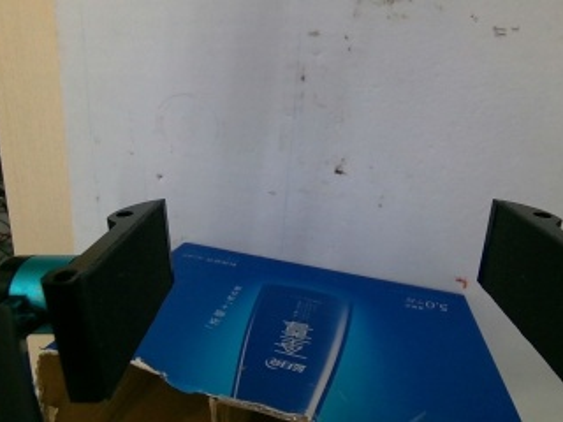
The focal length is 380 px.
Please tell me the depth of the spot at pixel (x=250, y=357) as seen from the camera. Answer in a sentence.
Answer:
Its depth is about 0.210 m.
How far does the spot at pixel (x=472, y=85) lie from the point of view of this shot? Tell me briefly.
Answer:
Estimated at 0.265 m.
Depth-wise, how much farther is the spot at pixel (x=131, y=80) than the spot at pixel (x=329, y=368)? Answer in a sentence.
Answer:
It's 0.108 m farther away.
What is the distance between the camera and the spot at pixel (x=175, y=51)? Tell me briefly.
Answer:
Close to 0.303 m.
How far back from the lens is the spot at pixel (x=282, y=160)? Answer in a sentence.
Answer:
I'd estimate 0.310 m.
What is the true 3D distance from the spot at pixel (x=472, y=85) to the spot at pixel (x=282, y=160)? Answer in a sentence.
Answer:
It comes to 0.150 m.
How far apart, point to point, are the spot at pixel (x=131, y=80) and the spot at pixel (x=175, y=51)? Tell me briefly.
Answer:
Straight line: 0.046 m.
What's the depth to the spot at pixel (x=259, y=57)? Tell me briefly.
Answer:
Estimated at 0.290 m.
